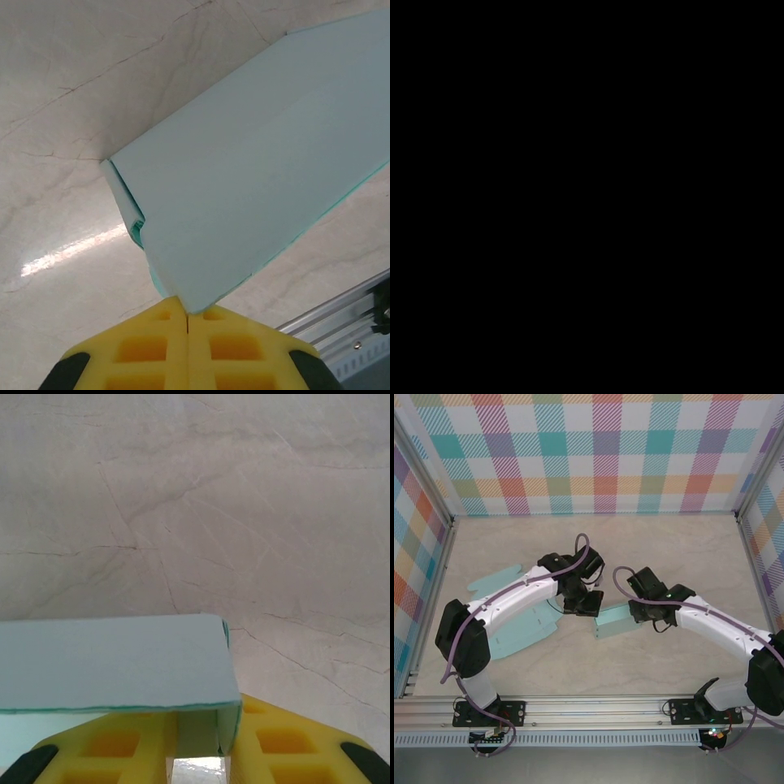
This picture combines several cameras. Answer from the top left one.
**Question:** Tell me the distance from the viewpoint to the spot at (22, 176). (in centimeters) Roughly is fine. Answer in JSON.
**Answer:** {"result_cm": 18}

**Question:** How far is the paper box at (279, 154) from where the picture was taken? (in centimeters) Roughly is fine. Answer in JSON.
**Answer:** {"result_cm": 11}

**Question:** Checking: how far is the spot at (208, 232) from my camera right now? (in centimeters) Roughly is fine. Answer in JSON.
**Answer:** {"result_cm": 10}

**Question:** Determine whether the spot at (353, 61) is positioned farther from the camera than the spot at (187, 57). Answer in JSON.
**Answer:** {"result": false}

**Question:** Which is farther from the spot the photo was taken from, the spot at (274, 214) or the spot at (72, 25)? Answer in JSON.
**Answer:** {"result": "spot at (72, 25)"}

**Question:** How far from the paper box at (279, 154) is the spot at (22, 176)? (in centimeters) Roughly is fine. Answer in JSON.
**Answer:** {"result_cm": 15}

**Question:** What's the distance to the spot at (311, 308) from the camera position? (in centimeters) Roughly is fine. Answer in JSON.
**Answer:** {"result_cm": 32}

